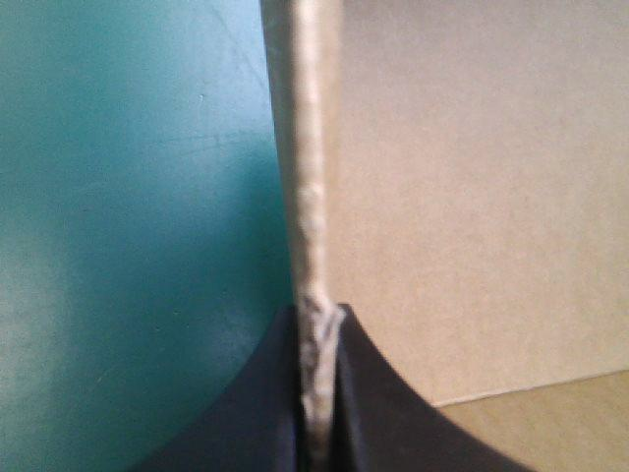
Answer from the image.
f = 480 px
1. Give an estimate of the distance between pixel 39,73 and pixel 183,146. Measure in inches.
roughly 3.5 in
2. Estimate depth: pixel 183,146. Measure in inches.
It's roughly 11.4 in from the lens.
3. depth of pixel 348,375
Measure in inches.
It's roughly 3.3 in from the lens.
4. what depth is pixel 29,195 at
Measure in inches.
About 10.9 in from the camera.
